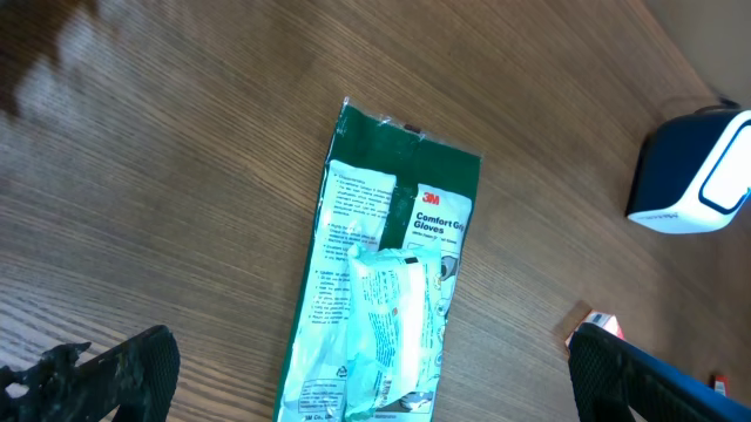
1. Compute the distance along the gripper's forward axis from the finger tips to the white-faced barcode scanner. Roughly is fine. Reply in plain English.
Counting only the direction the gripper points, the white-faced barcode scanner is ahead of the jaw tips by 26 cm.
2. By how much, and which way, is the white-faced barcode scanner off to the side of the gripper? Roughly is fine. Reply in plain English.
The off-center distance of the white-faced barcode scanner from the gripper centerline is 30 cm right.
